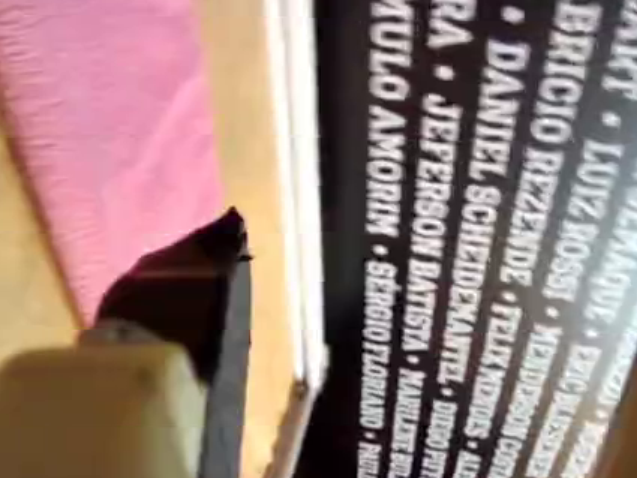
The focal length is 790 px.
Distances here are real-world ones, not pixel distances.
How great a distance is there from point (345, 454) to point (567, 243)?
522mm

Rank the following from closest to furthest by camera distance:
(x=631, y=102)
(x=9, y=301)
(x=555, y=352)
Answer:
(x=9, y=301) < (x=631, y=102) < (x=555, y=352)

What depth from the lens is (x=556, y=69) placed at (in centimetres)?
59.2

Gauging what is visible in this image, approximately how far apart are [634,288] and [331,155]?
1.022 feet

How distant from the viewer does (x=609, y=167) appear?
64.1 cm

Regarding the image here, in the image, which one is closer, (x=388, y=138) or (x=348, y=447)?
(x=388, y=138)

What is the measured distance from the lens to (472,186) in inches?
27.24

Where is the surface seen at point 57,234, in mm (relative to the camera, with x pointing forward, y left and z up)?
(277, 90, 1)

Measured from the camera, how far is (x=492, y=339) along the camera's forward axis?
32.79 inches

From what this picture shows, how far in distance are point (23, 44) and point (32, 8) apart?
10 millimetres

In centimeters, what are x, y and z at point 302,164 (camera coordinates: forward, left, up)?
(62.6, 1.3, 5.9)

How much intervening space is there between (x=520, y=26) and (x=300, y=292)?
308mm

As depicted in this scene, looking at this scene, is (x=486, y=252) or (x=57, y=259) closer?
(x=57, y=259)

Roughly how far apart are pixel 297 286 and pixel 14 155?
488 mm

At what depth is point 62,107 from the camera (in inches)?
9.94

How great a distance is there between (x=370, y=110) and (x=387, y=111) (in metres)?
0.01

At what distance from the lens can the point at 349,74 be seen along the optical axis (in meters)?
0.64

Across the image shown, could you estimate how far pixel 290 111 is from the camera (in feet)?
1.91

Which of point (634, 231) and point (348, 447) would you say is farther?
point (348, 447)

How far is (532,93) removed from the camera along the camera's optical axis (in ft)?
2.01

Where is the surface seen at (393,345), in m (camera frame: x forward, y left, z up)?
(0.886, -0.085, -0.121)

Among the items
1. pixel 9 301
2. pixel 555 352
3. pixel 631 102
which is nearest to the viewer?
pixel 9 301

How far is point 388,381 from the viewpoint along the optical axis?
93.8cm
